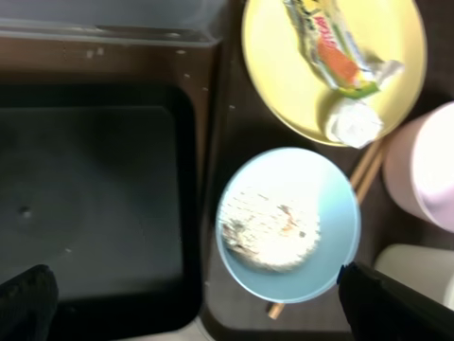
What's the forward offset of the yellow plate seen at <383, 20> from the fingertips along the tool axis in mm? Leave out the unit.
264

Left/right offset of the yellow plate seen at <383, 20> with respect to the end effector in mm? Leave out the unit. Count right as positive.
185

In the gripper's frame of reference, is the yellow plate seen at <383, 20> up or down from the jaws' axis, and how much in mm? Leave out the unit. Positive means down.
-74

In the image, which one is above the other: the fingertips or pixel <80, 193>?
pixel <80, 193>

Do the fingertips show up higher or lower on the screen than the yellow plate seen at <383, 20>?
lower

